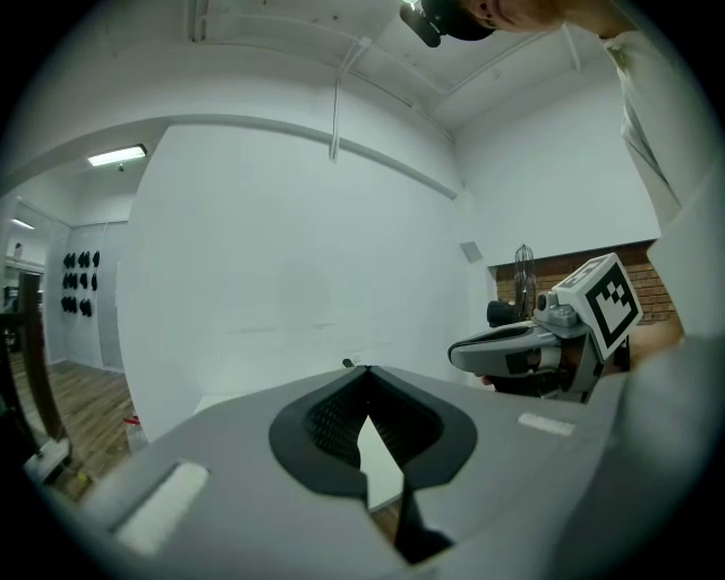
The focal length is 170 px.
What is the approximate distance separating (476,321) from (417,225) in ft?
3.333

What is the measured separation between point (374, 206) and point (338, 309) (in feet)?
2.070

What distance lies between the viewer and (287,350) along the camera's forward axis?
674 millimetres

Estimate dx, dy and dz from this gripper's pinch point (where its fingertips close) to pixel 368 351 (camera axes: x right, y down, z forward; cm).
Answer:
(1.6, 28.5, 75.6)

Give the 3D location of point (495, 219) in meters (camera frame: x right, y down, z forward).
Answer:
(1.173, -0.612, 1.249)

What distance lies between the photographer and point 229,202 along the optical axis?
583 mm

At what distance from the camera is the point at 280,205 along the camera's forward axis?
69.6 cm

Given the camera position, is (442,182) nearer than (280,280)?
No

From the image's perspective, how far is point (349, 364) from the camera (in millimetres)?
733

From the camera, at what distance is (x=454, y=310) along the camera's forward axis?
4.194ft

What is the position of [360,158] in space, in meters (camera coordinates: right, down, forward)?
(-0.022, -0.828, 0.938)

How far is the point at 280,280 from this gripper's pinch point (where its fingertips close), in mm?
686

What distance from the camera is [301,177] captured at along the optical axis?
2.462ft

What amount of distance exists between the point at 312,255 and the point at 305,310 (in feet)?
0.834

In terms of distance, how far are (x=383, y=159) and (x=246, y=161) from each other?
0.839m

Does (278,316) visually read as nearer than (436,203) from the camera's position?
Yes

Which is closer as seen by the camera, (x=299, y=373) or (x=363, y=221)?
(x=299, y=373)

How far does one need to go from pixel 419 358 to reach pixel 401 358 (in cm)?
16.2

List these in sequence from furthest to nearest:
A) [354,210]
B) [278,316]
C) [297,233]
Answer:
[354,210]
[297,233]
[278,316]

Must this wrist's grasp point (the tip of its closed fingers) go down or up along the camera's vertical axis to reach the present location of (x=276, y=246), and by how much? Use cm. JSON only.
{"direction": "up", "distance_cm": 23.2}

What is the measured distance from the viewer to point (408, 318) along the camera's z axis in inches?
40.03

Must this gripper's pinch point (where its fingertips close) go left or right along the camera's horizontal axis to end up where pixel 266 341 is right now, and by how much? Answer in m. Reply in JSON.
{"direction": "left", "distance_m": 0.412}

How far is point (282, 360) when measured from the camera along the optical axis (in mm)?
660

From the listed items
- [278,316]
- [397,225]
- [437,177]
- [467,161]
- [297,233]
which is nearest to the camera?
[278,316]

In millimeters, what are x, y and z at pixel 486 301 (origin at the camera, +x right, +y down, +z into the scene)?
(1083, 127, 1326)

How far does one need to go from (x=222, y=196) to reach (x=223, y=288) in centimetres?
40.5

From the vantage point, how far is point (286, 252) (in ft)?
2.306
